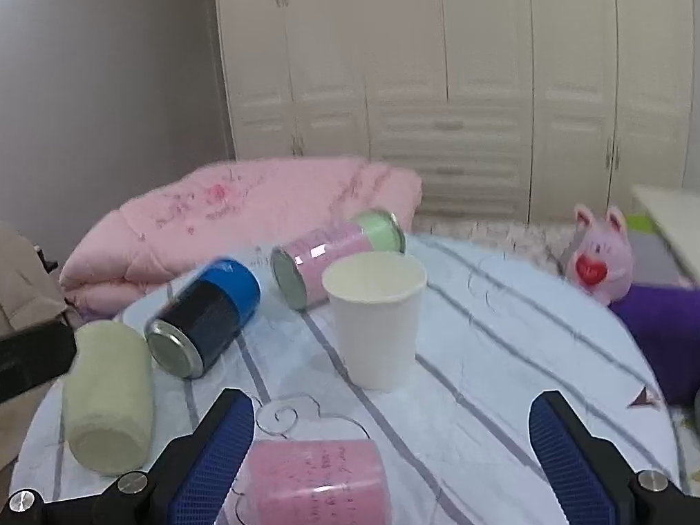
depth of the pink cup at (314,496) - 18 centimetres
the white paper cup at (376,290) maximum length - 10 centimetres
the purple cushion at (687,331) camera depth - 57 centimetres
the white paper cup at (376,290) - width - 6 centimetres
